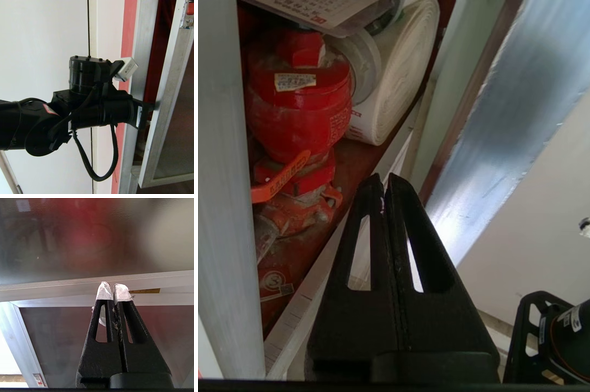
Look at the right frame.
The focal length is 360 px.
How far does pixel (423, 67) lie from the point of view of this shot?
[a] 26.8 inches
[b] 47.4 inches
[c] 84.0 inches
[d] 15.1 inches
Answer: [a]
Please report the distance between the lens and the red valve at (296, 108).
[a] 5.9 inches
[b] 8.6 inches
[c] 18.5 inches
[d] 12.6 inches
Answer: [d]
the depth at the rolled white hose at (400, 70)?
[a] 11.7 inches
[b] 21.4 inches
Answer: [b]
